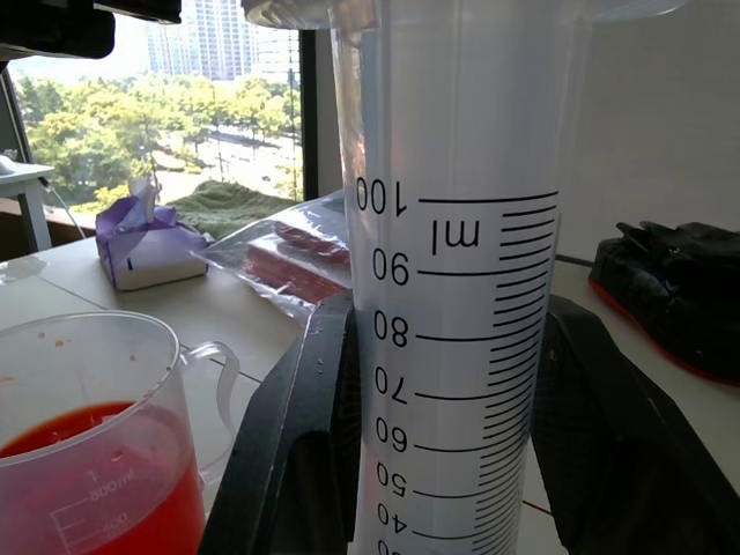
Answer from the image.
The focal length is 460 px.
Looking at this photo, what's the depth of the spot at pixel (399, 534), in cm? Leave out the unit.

8.4

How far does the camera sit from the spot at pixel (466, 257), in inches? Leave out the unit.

2.5

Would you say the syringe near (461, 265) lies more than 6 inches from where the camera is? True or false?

False

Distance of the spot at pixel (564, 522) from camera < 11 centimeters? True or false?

True

